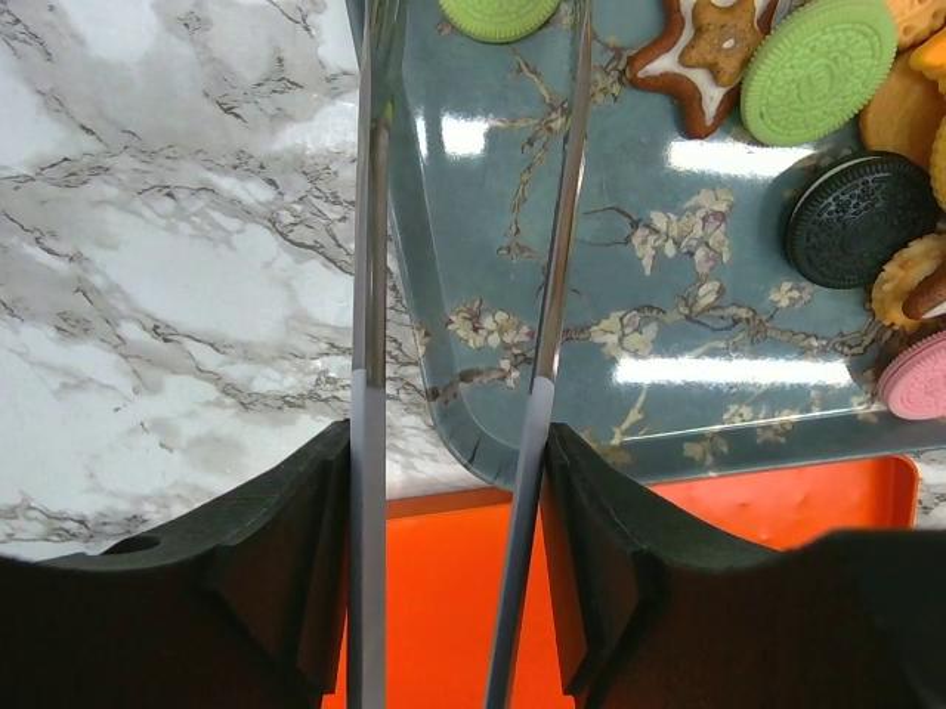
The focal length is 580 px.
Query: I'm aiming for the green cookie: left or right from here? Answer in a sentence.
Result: For the green cookie, it's right.
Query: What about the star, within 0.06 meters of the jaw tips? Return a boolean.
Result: False
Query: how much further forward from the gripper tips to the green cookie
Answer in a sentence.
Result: I'd say 0.095 meters.
